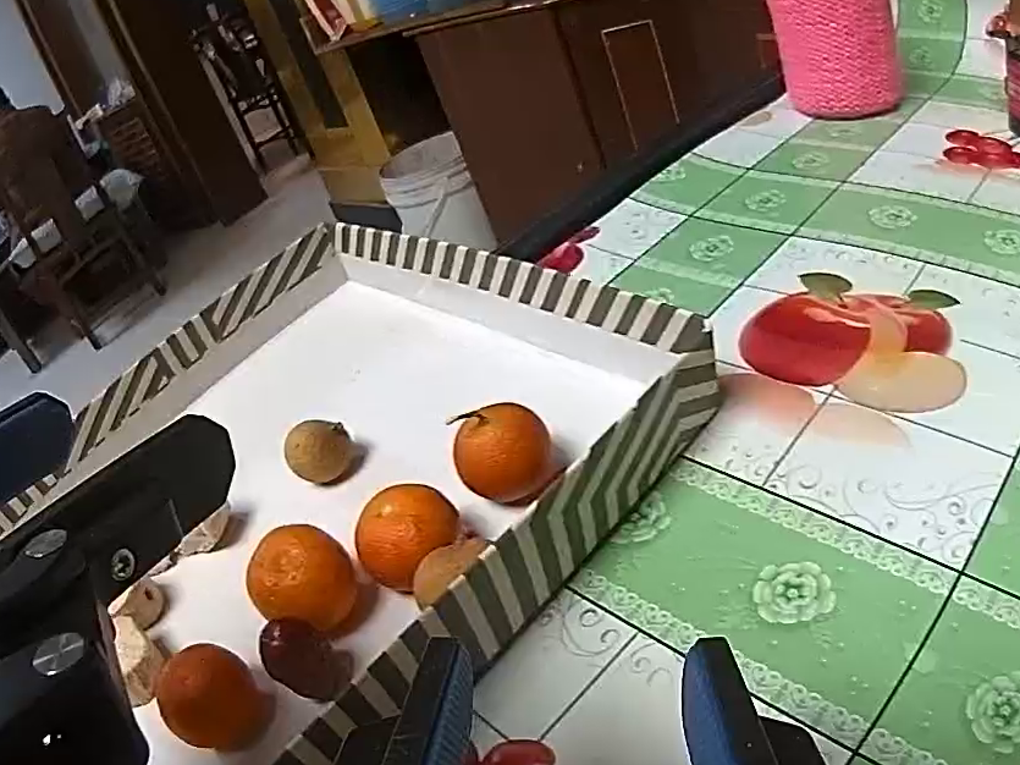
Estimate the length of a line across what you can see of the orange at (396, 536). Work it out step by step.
Real size ≈ 3.2 cm
Edges: (367, 570), (436, 491)
Size in pixels = √((436 − 367)² + (570 − 491)²) = 105 px
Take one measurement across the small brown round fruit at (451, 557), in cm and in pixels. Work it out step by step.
Real size ≈ 2.3 cm
Edges: (414, 595), (473, 536)
Size in pixels = √((473 − 414)² + (595 − 536)²) = 83 px
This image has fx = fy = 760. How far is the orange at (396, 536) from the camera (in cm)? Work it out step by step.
Depth = focal length × real size ÷ size in pixels = 760 × 3.2 ÷ 105 = 23.2 cm
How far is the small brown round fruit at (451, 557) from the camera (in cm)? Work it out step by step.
Depth = focal length × real size ÷ size in pixels = 760 × 2.3 ÷ 83 = 21.1 cm
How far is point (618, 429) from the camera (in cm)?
21.1
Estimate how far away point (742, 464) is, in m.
0.237
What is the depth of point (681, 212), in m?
0.370
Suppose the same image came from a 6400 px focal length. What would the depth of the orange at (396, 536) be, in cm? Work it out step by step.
Depth = focal length × real size ÷ size in pixels = 6400 × 3.2 ÷ 105 = 195.0 cm
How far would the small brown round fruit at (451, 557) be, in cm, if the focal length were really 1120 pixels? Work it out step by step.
Depth = focal length × real size ÷ size in pixels = 1120 × 2.3 ÷ 83 = 31.0 cm
